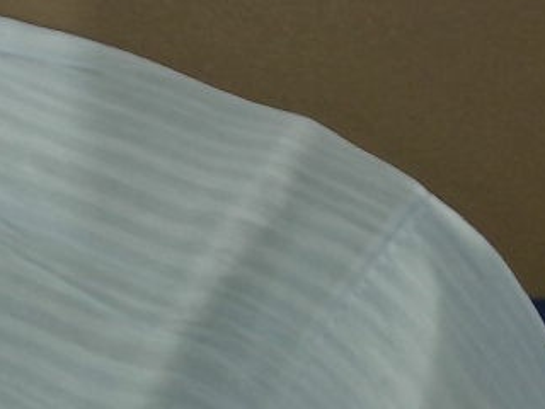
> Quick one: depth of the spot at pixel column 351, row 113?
15.5 centimeters
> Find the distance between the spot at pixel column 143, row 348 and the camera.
15.5 centimeters
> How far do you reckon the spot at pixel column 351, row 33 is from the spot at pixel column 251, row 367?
6.8 centimeters
